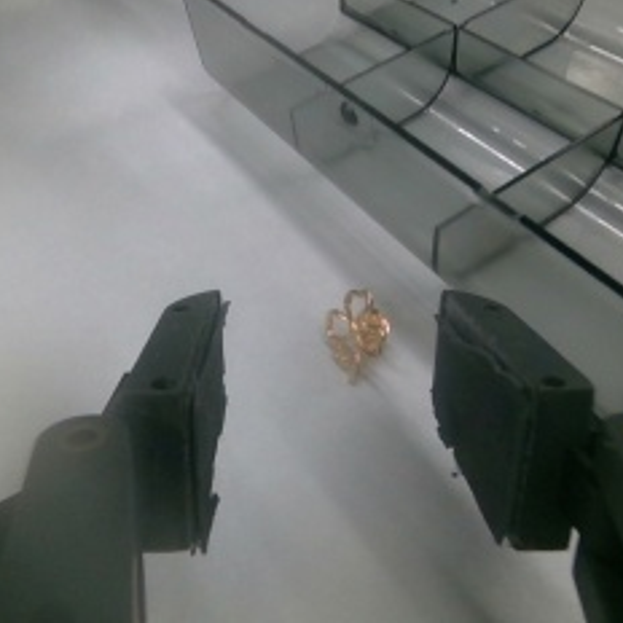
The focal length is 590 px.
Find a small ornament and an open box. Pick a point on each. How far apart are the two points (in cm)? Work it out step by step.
Small ornament: pixel (358, 331), depth ≈ 14.0 cm
Open box: pixel (570, 181), depth ≈ 14.6 cm
Offset in the image plane ≈ 6.6 cm
Depth offset = 14.6 − 14.0 = 0.6 cm
Total distance = √(offset in the image plane² + depth offset²) = √(6.6² + 0.6²) = 6.6 cm
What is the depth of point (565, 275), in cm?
9.9
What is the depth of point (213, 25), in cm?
17.5
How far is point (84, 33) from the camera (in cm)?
26.3
